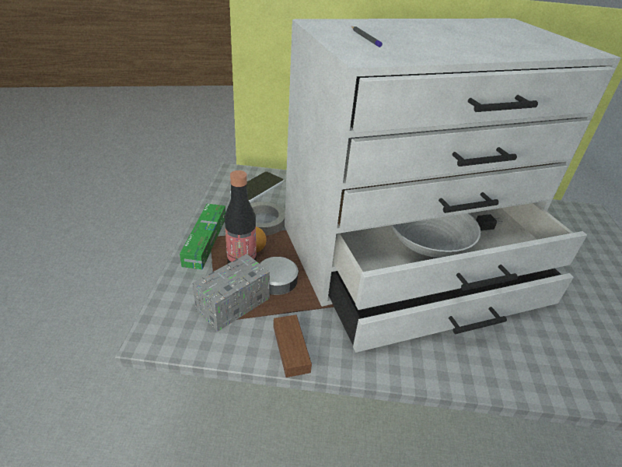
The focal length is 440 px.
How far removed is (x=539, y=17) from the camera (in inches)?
46.26

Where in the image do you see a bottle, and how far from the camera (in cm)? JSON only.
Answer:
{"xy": [239, 220], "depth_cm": 82.7}

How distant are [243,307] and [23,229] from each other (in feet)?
6.427

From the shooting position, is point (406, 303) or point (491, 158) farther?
point (406, 303)

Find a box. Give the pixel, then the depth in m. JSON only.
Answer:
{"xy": [232, 291], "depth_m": 0.781}

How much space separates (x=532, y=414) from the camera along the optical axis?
0.727 meters

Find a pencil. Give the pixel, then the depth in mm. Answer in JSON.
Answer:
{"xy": [367, 36], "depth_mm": 701}

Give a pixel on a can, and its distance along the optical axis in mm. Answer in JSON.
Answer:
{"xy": [281, 275], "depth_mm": 879}

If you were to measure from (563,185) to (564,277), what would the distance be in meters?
0.751

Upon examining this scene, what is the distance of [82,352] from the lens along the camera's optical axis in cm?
168.8

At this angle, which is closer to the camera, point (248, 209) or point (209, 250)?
point (248, 209)

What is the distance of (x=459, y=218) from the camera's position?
2.946ft

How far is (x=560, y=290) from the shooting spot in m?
0.870

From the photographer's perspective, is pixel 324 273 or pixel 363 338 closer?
pixel 363 338

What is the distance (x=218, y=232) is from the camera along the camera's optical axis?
3.342 feet

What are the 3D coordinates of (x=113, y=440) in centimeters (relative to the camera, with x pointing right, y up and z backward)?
(-64.8, -67.5, -143.5)

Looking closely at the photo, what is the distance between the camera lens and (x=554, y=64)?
0.690 m

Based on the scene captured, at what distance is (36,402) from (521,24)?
1816 millimetres

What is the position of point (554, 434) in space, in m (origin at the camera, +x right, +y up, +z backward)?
(0.863, -0.712, -1.554)

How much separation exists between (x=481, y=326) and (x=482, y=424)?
985 millimetres

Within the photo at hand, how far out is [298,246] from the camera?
965mm
